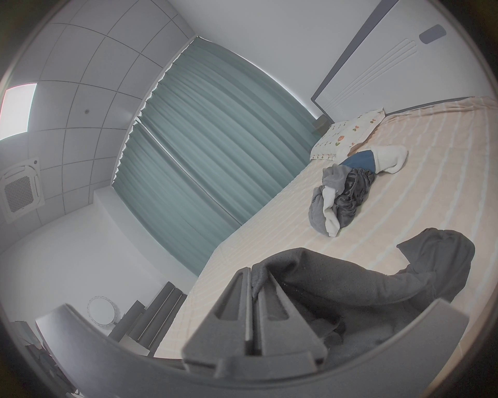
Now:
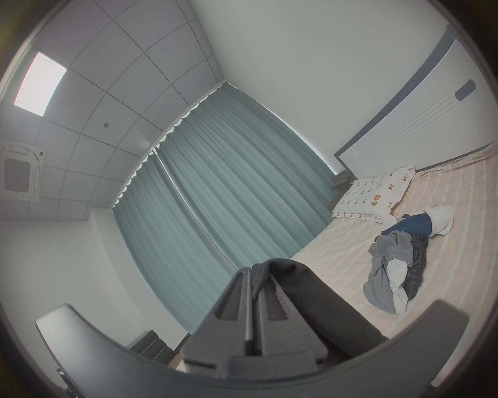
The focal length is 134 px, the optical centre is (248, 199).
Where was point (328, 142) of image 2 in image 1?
[303, 86]
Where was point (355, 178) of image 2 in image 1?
[333, 122]
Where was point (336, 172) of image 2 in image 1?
[316, 117]
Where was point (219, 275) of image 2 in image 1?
[217, 222]
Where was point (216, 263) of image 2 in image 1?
[212, 211]
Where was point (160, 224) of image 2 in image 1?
[157, 186]
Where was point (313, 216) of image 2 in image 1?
[295, 160]
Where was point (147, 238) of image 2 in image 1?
[149, 201]
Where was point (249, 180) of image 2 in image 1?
[231, 131]
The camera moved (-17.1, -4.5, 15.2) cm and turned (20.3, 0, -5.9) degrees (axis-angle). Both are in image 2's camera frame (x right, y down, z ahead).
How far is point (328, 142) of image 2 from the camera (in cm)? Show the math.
Same point in image 1: (303, 86)
Lens distortion: too large to triangulate
Estimated depth ≈ 116.7 cm
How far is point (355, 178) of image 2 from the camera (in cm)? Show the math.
Same point in image 1: (333, 122)
Lens distortion: too large to triangulate
Estimated depth ≈ 110.0 cm
